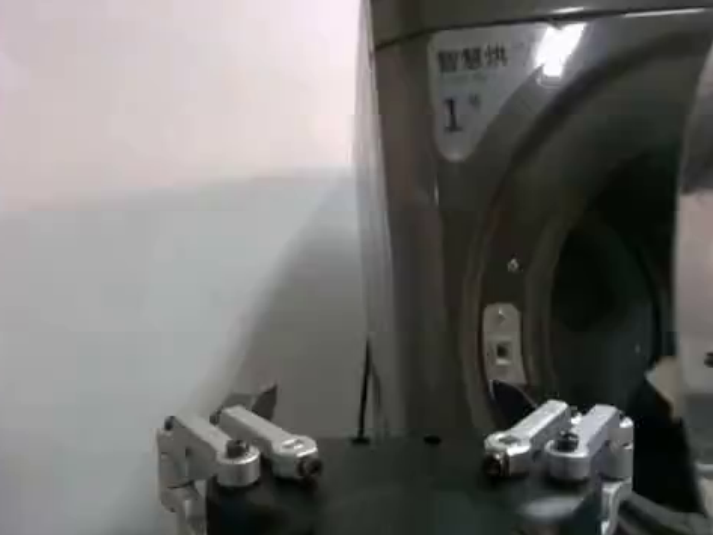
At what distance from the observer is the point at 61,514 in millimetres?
1174

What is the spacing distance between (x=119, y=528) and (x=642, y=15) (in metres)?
1.38

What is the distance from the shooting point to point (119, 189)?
1234 millimetres

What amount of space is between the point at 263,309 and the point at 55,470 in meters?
0.63

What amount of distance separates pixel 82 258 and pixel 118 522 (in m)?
0.64

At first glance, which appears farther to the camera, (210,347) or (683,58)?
(210,347)

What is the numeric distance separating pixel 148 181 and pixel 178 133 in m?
0.14

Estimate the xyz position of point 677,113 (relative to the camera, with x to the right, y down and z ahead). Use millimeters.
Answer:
(292, -140, 446)

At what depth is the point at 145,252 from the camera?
121.9cm

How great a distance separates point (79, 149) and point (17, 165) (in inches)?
6.34

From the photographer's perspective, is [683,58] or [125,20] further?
[125,20]

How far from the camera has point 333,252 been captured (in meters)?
1.21

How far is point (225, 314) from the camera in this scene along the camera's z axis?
3.940 ft

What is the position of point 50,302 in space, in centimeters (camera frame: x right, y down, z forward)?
(-74.8, 8.5, 121.7)

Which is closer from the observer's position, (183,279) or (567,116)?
(567,116)

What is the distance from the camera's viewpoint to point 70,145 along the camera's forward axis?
1.25 metres

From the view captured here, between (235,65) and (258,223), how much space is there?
0.41m

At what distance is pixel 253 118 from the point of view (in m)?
1.24

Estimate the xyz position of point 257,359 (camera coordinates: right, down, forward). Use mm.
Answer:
(-237, 220, 1189)

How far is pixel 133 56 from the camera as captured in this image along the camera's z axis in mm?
1266

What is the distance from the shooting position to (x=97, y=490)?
1.18 m
